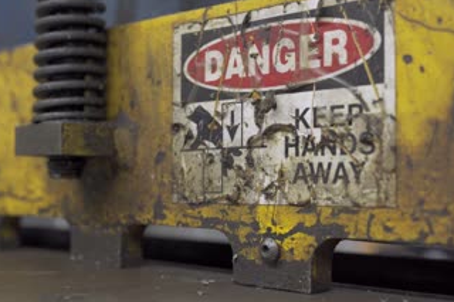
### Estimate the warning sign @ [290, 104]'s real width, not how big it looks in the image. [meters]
That'd be about 0.123 m.

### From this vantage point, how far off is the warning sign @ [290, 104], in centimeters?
It's 48.9 cm away.

